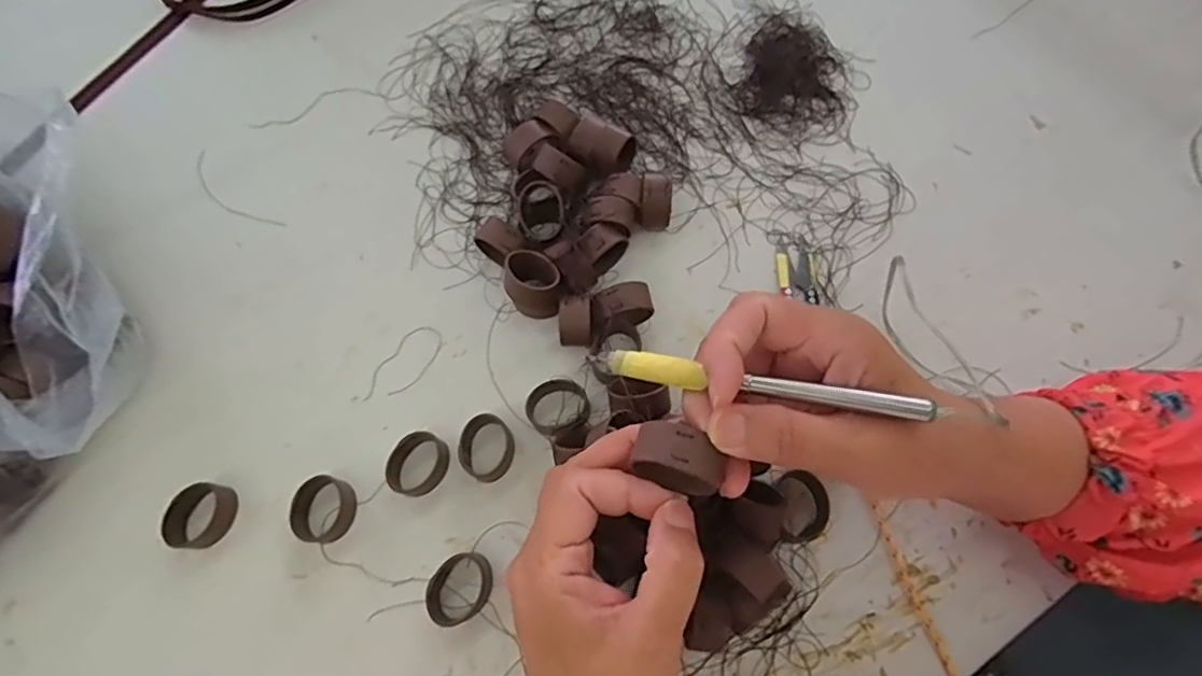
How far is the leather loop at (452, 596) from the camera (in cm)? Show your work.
Edge pixels: (459, 553), (459, 625)
Physical span: about 3.8 cm
Span in pixels = 625 - 553 = 72 px
Focal length: about 600 px
Depth = focal length * physical span / span in pixels = 600 * 3.8 / 72 = 31.7 cm
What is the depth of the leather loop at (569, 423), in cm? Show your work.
Edge pixels: (524, 407), (590, 407)
Physical span: about 3.8 cm
Span in pixels = 590 - 524 = 66 px
Depth = focal length * physical span / span in pixels = 600 * 3.8 / 66 = 34.5 cm
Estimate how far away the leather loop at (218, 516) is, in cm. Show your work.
Edge pixels: (163, 515), (236, 515)
Physical span: about 4.1 cm
Span in pixels = 236 - 163 = 73 px
Depth = focal length * physical span / span in pixels = 600 * 4.1 / 73 = 33.7 cm
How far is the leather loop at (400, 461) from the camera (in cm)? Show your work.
Edge pixels: (418, 431), (418, 496)
Physical span: about 3.7 cm
Span in pixels = 496 - 431 = 65 px
Depth = focal length * physical span / span in pixels = 600 * 3.7 / 65 = 34.2 cm
